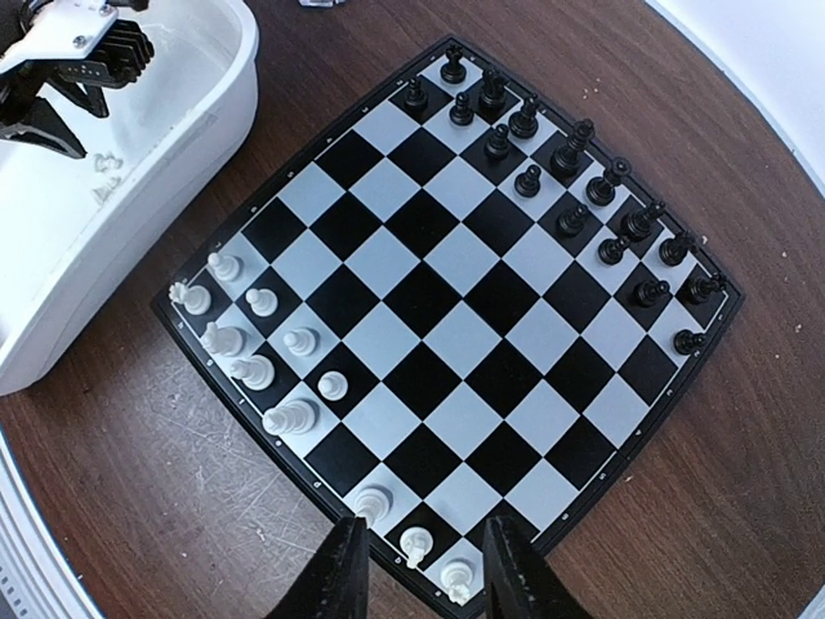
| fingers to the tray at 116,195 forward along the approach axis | 13 cm |
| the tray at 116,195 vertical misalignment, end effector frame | 6 cm up |
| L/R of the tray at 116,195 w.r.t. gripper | left |
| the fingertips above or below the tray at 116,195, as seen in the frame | below |
